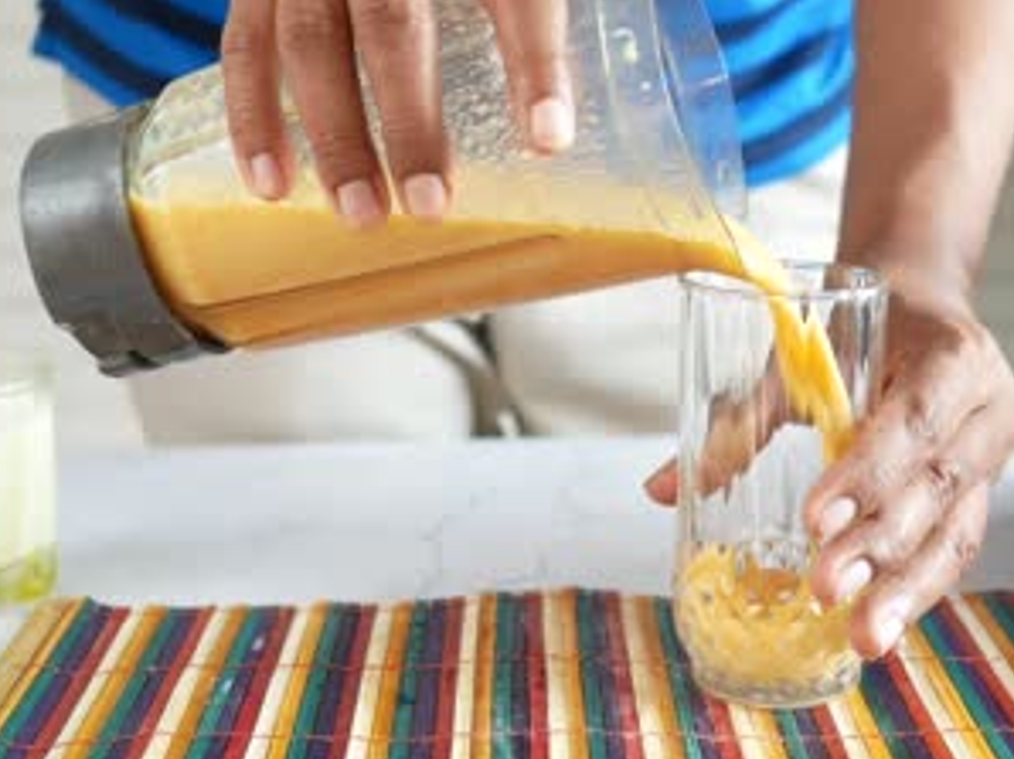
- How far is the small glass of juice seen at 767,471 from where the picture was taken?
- 1.004 m
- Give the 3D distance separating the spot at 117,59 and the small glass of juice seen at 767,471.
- 0.472 m
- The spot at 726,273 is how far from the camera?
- 0.977 m
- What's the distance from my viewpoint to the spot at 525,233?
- 0.942 m
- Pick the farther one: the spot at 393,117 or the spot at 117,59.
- The spot at 117,59
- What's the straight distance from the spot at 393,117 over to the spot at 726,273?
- 0.137 m
